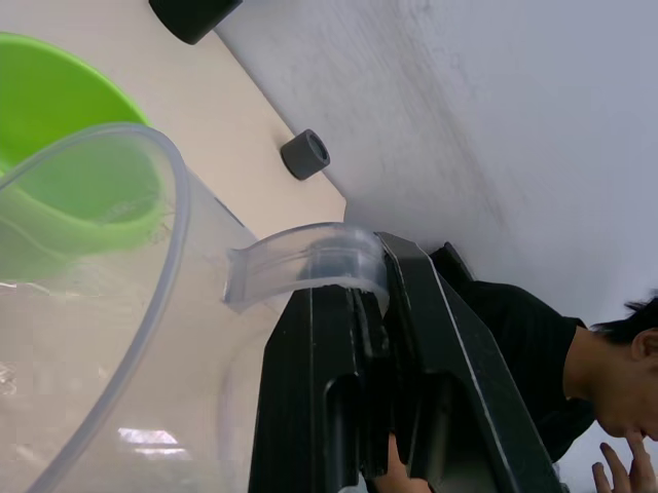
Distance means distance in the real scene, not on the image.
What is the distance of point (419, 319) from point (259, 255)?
35 mm

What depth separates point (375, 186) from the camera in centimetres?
78.5

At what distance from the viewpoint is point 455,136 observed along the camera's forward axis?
2.339 ft

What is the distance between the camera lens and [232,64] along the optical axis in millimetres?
611

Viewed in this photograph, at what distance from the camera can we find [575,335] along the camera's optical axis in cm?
81.3

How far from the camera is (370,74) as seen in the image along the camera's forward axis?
2.142 ft

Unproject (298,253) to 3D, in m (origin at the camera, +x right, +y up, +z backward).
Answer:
(-0.006, -0.002, -0.075)

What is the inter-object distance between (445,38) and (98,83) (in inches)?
21.63

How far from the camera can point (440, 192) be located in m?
0.788

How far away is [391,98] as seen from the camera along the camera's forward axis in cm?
67.6

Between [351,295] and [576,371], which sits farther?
[576,371]

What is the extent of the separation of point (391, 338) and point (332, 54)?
0.652 meters

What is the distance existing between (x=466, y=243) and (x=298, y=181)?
0.421 metres

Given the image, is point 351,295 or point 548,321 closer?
point 351,295

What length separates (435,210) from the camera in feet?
2.671

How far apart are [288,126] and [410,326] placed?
693 mm

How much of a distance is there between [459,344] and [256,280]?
3.8cm

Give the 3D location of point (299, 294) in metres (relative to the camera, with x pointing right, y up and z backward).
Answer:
(-0.005, -0.009, -0.068)

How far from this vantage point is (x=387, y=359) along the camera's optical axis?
63 mm

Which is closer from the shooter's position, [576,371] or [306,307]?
[306,307]

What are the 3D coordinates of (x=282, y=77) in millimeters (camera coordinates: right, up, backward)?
(-77, 274, -663)
